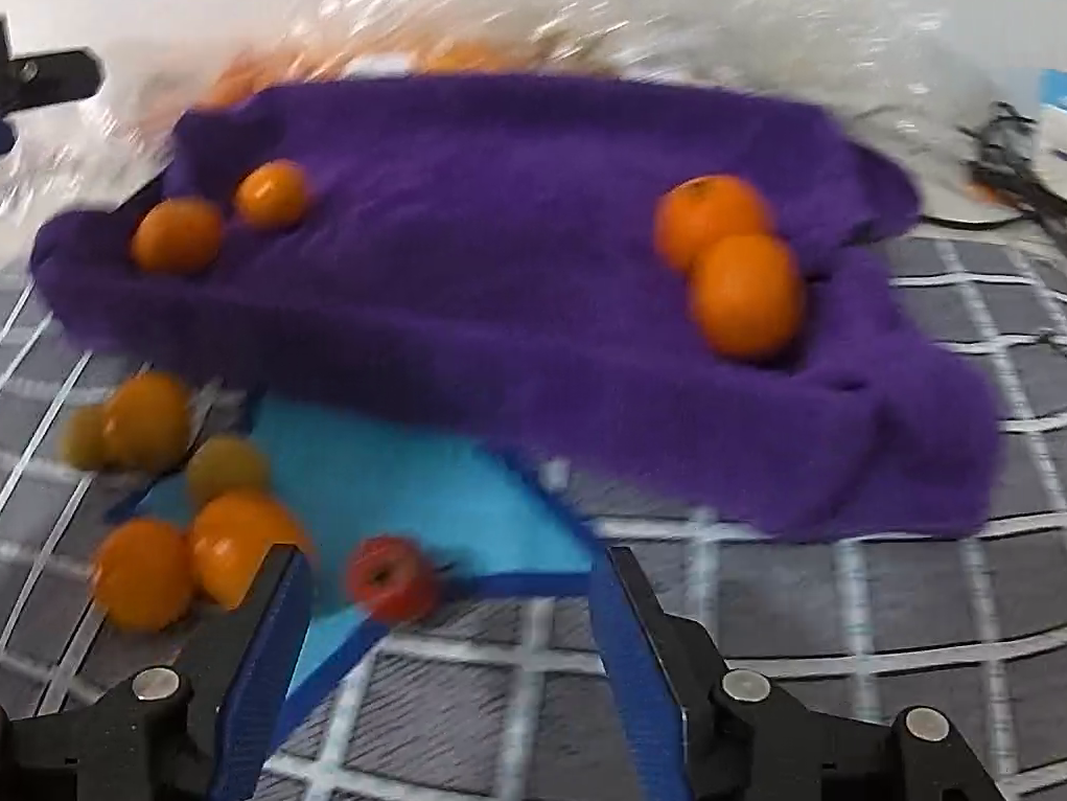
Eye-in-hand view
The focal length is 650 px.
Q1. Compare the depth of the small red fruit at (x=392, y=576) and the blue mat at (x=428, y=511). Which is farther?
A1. The blue mat

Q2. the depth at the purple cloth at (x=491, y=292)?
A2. Approx. 23.9 centimeters

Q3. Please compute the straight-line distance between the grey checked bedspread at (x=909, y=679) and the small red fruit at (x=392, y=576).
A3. Approx. 13.5 centimeters

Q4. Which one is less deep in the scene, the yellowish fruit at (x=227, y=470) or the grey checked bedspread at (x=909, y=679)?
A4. The grey checked bedspread

